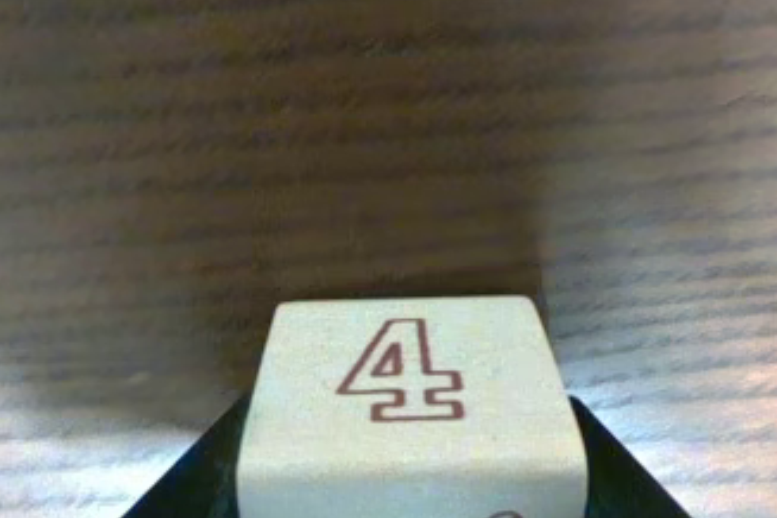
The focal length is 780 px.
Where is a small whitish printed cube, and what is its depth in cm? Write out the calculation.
Position in the image: (412, 474)
Endpoints: (243, 443), (580, 443)
Apparent span = 580 − 243 = 337 px
Real span ≈ 3.2 cm
Depth = focal length × real span ÷ apparent span = 780 × 3.2 ÷ 337 = 7.4 cm
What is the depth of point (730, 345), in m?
0.102
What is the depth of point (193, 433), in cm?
9.7
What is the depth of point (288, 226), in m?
0.090
